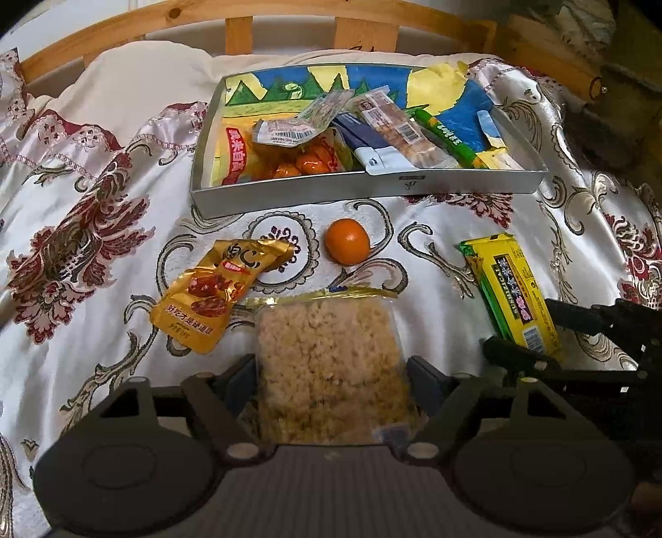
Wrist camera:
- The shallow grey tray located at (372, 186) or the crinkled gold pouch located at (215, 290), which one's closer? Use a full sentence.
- Between the shallow grey tray located at (372, 186) and the crinkled gold pouch located at (215, 290), the nearer to the camera turns out to be the crinkled gold pouch.
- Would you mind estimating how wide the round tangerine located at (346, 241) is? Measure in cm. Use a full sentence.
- For the round tangerine located at (346, 241), the width is 3 cm.
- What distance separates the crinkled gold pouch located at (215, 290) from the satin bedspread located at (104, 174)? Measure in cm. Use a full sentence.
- Measured point to point, the crinkled gold pouch located at (215, 290) and the satin bedspread located at (104, 174) are 18 cm apart.
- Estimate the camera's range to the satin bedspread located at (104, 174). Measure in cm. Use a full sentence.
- In camera coordinates, the satin bedspread located at (104, 174) has a depth of 21 cm.
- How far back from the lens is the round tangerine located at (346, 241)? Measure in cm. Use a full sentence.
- The distance from the camera to the round tangerine located at (346, 241) is 21 cm.
